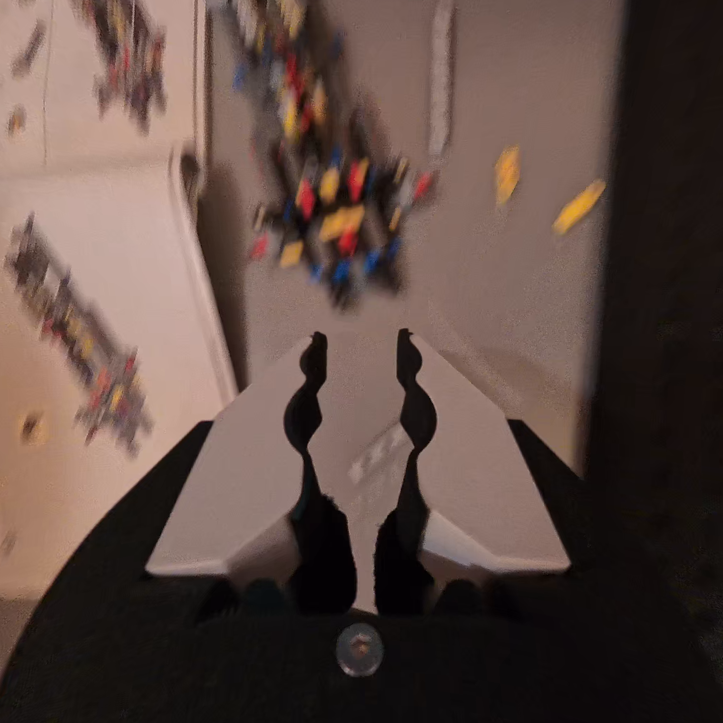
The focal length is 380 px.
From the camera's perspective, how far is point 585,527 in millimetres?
68

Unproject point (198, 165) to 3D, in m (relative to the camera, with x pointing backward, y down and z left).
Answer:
(-0.241, -0.118, 0.099)

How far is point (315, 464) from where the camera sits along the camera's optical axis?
0.22 m

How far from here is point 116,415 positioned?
0.782 ft

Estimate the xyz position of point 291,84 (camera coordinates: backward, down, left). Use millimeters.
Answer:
(-216, -147, 37)

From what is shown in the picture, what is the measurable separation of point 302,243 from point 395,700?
0.22 m

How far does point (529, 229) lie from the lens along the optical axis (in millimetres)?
224

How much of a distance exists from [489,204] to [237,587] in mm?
231

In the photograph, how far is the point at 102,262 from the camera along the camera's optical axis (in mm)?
233

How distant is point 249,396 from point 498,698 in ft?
0.27

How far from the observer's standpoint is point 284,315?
0.24m

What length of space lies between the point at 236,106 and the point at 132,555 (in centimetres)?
27.5

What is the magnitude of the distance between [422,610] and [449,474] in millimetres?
175

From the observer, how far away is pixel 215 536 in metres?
0.07

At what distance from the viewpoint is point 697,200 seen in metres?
0.20

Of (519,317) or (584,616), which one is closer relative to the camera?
(584,616)

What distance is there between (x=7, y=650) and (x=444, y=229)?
377 millimetres

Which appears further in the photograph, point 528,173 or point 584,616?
point 528,173

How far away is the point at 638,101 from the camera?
21.1 cm

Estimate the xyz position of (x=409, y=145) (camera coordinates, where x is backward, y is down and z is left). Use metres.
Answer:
(-0.238, -0.128, -0.029)
